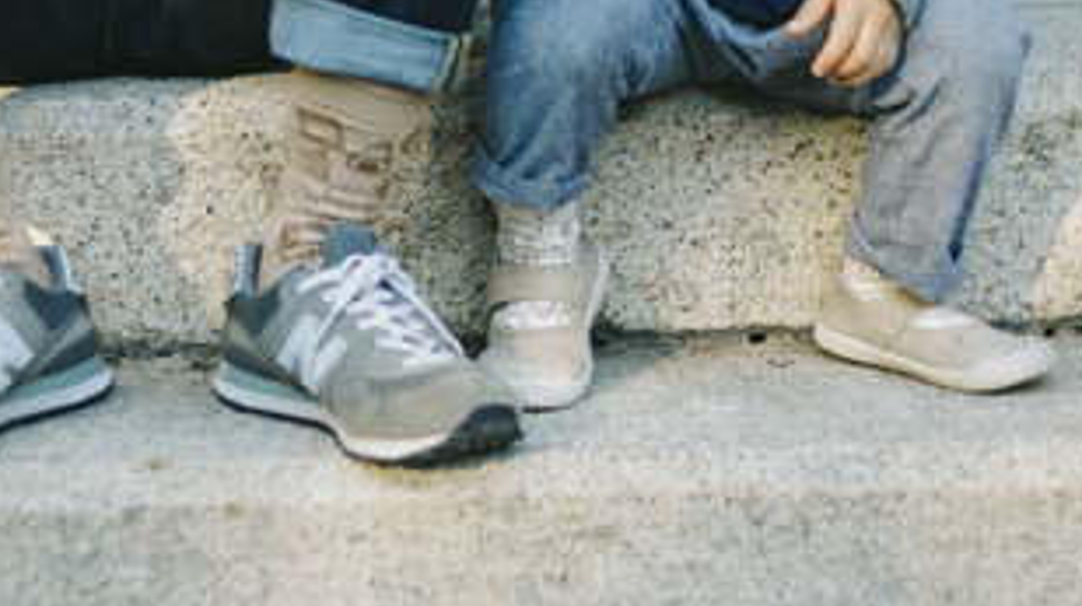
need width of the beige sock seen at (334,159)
about 0.08 meters

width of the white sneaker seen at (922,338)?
about 0.06 meters

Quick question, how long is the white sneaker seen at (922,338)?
about 0.18 meters

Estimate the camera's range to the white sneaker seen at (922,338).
about 1.66 meters

